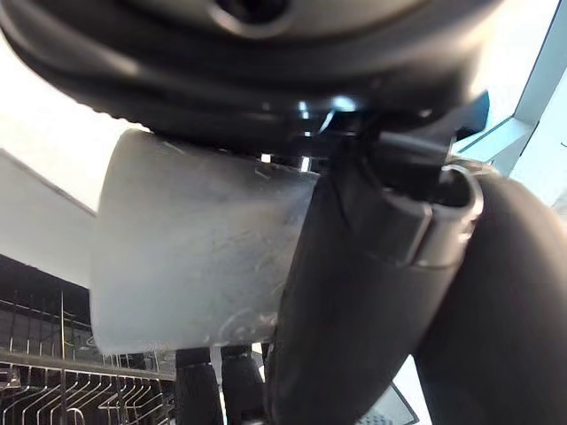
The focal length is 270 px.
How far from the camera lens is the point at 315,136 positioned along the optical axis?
6.1 centimetres

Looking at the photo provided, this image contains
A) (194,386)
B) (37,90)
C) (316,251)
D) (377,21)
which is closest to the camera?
(377,21)

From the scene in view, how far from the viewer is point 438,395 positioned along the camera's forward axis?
6.0cm

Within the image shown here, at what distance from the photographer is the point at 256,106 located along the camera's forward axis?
52mm

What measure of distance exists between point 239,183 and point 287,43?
0.133ft

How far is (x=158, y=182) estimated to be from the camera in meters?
0.073

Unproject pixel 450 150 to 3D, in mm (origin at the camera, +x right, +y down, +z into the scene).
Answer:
(35, -16, 61)

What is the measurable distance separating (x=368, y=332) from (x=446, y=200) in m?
0.034

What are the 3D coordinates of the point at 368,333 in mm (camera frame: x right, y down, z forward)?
(17, 25, 62)

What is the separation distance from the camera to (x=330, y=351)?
66 millimetres

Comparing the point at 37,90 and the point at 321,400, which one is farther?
the point at 37,90

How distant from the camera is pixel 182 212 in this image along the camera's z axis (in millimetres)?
74

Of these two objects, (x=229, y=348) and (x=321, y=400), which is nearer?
(x=321, y=400)

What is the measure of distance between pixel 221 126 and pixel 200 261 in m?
0.037

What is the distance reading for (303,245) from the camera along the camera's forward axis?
0.223 ft

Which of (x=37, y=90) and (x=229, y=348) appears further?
(x=37, y=90)

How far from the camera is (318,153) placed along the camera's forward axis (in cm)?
6.9

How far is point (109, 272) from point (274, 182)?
0.051 meters

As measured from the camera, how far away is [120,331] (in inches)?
2.98

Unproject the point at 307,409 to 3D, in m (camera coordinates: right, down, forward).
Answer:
(0.003, 0.051, 0.073)

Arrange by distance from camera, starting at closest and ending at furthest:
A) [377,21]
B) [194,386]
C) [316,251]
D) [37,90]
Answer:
1. [377,21]
2. [316,251]
3. [194,386]
4. [37,90]

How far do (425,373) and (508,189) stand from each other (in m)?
0.046

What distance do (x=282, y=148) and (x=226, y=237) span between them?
2.9 centimetres
